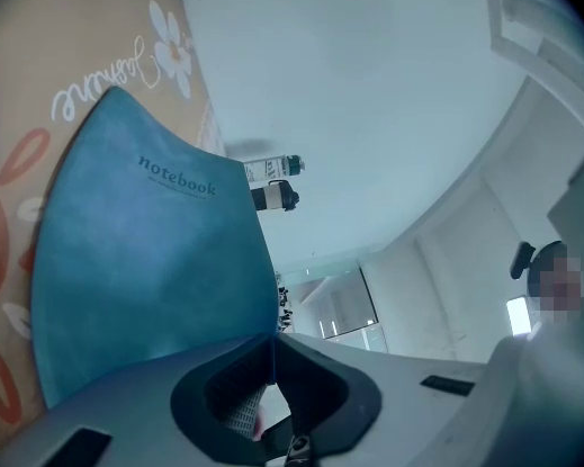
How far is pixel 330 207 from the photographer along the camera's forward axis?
3.390ft

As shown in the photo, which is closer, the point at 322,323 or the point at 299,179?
the point at 299,179

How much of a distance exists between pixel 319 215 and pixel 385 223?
74.5 centimetres

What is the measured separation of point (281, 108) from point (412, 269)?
3.18 m

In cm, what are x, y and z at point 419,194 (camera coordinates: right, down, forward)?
(96.2, -30.3, 113.0)

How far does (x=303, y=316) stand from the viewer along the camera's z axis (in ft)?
9.41

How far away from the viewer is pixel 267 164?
54.6 centimetres

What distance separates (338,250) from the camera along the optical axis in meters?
1.69

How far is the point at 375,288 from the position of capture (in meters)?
2.52

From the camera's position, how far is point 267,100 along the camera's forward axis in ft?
1.47

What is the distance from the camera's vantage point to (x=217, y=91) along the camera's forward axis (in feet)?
1.25

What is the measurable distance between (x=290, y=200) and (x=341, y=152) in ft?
1.18

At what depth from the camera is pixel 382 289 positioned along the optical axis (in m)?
2.50

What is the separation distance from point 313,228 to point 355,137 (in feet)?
2.23

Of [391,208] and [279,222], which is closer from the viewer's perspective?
[279,222]

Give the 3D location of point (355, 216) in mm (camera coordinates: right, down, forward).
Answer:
(454, -123, 1196)

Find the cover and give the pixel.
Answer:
(150, 259)

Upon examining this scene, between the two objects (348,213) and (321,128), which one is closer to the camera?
(321,128)
